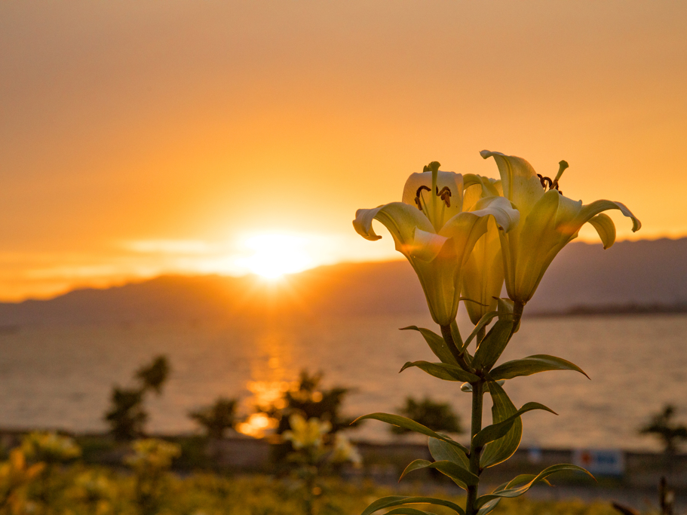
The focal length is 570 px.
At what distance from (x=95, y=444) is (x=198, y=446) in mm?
3479

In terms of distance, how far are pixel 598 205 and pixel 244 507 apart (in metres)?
6.43

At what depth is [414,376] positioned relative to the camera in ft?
257

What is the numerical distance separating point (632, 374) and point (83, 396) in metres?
68.3

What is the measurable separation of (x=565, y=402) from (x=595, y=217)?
57.4 metres

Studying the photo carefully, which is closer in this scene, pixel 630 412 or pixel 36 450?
pixel 36 450

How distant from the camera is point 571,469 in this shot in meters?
0.90

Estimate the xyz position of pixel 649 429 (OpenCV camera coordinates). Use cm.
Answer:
(852, 478, 1592)

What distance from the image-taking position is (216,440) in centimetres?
2003

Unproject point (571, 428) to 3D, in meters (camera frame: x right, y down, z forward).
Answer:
(16.61, 12.48, 41.71)

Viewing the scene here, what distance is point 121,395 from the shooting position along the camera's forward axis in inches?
882

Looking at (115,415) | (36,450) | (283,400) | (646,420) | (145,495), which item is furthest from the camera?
(646,420)

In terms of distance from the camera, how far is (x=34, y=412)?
182ft

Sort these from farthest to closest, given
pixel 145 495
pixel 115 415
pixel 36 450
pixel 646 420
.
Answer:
1. pixel 646 420
2. pixel 115 415
3. pixel 145 495
4. pixel 36 450

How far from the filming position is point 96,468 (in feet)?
39.0

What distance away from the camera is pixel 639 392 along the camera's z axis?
61507 mm

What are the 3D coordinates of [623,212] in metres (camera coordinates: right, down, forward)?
(0.45, -0.07, 0.92)

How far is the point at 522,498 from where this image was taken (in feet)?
33.1

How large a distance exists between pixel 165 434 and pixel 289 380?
51479mm

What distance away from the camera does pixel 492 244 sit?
963mm

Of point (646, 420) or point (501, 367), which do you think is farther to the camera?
point (646, 420)

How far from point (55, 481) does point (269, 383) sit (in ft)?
225

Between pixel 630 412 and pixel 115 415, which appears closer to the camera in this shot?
pixel 115 415
